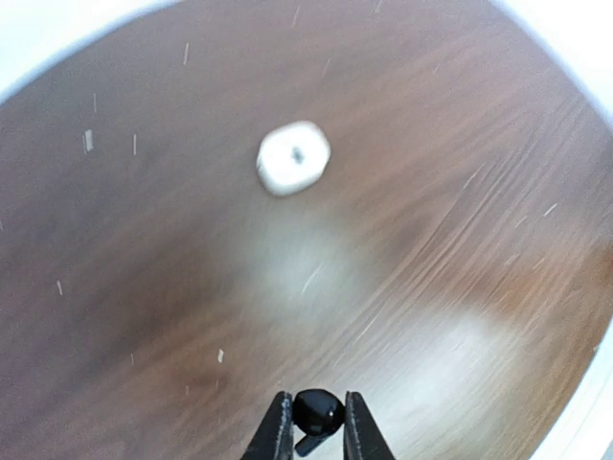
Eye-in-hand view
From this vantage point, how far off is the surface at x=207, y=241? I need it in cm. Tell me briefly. The camera sees the surface at x=207, y=241 at a depth of 25.0cm.
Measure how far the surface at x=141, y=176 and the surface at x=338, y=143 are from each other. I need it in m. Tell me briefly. The 3D distance between the surface at x=141, y=176 and the surface at x=338, y=143 comes to 0.185m.
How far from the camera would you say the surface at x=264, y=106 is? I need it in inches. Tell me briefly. The z-distance from the camera to the surface at x=264, y=106 is 11.6in.
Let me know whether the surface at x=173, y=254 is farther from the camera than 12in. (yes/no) no
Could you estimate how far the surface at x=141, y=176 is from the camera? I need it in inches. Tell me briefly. The estimated depth of the surface at x=141, y=176 from the camera is 10.1in.
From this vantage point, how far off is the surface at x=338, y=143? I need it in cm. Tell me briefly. Seen from the camera, the surface at x=338, y=143 lies at a depth of 29.4cm.
